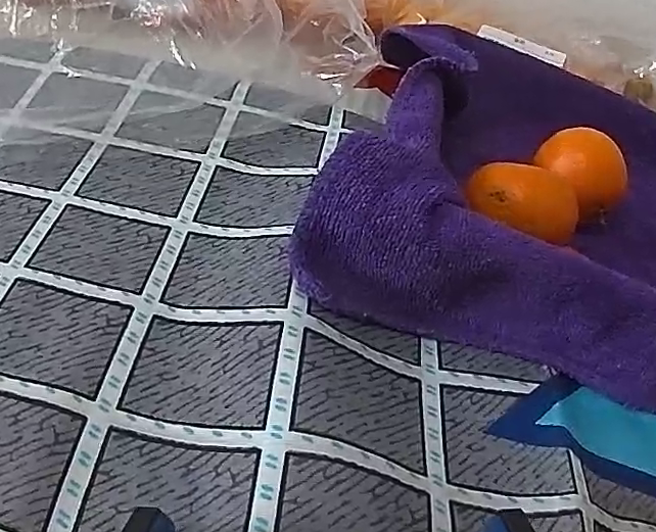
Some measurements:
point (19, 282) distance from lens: 16 centimetres
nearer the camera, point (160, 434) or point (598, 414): Point (160, 434)
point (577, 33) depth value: 39 centimetres
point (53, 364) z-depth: 15 centimetres
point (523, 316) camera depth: 18 centimetres
